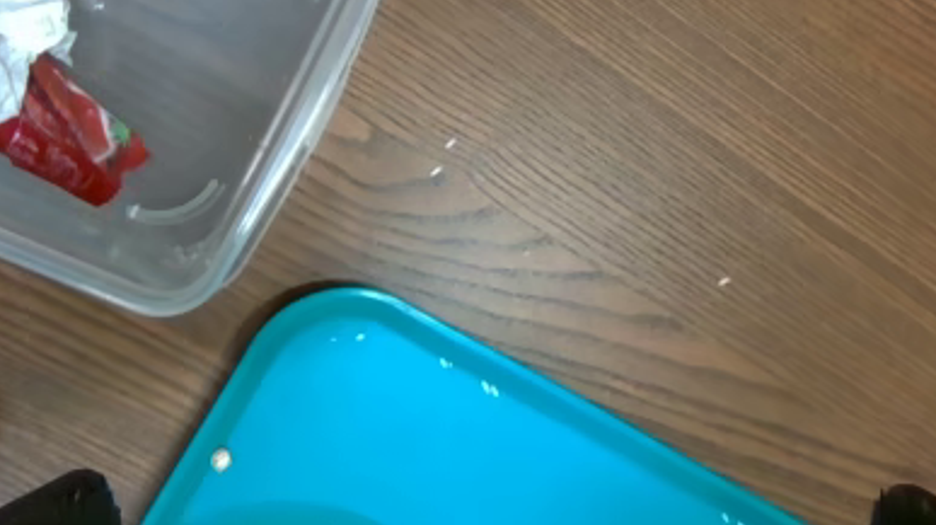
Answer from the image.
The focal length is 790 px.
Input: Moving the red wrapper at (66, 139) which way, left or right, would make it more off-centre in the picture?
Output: left
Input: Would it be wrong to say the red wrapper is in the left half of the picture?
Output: no
